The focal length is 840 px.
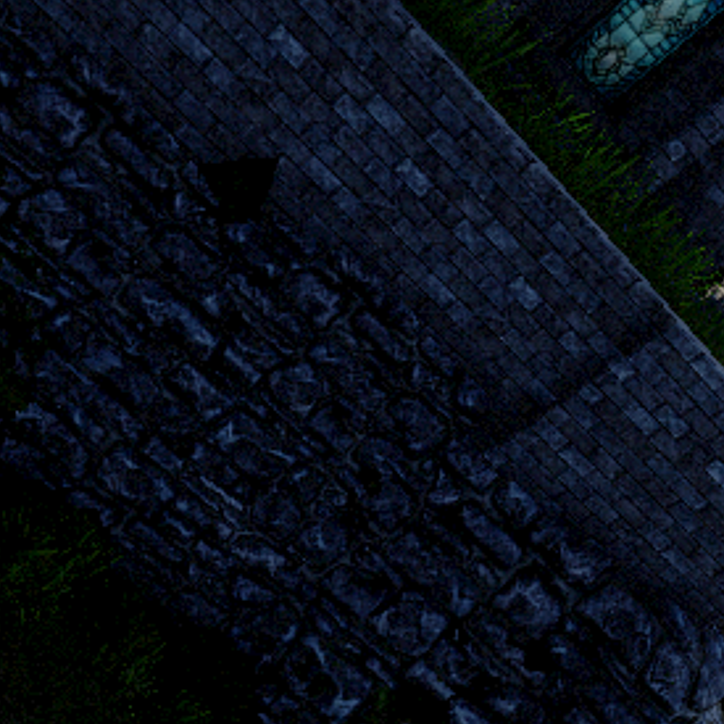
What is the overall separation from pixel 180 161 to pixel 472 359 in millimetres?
3245

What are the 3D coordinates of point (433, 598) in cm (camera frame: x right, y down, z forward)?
(72, 248, 904)

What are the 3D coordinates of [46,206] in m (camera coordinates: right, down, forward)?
(-2.73, -1.34, 7.08)

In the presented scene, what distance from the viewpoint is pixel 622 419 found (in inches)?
324

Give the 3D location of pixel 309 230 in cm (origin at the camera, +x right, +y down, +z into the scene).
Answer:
(-48, -118, 742)

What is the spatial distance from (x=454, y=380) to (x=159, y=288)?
290 cm

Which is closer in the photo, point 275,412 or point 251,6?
point 251,6

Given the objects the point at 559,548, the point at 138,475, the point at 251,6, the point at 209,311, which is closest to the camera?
the point at 251,6

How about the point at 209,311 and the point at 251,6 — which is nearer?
the point at 251,6

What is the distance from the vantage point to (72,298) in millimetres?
7434

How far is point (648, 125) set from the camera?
1123 centimetres

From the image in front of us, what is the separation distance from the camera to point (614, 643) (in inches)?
369

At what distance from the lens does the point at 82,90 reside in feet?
22.3

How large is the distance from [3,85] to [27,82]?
19cm

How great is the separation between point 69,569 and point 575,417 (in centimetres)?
508

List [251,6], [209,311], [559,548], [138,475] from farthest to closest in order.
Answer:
1. [559,548]
2. [138,475]
3. [209,311]
4. [251,6]

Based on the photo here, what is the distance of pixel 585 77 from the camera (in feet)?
36.6

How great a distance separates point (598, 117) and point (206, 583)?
760 cm

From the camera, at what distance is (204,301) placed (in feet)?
24.8

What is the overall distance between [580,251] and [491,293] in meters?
0.86

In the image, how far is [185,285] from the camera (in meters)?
7.51

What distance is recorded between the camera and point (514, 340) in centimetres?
794

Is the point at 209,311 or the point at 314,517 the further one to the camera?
the point at 314,517
